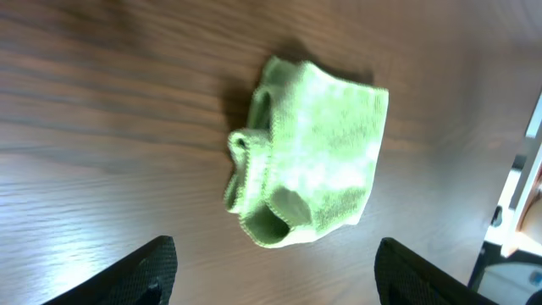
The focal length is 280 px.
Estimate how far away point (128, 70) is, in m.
0.154
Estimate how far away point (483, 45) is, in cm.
41.8
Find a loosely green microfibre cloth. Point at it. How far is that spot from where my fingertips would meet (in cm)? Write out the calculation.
Where the fingertips would meet: at (270, 250), depth: about 9.5 cm
Loosely green microfibre cloth: at (306, 147), depth: about 20.3 cm
Forward = object depth - fingertip depth = 20.3 - 9.5 = 10.8 cm
Right of the fingertips: about 2.5 cm
Down from the fingertips: about -3.7 cm
Total distance = sqrt(forward^2 + right^2 + down^2) = sqrt(10.8^2 + 2.5^2 + (-3.7)^2) = 11.7 cm
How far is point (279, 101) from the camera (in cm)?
18.0
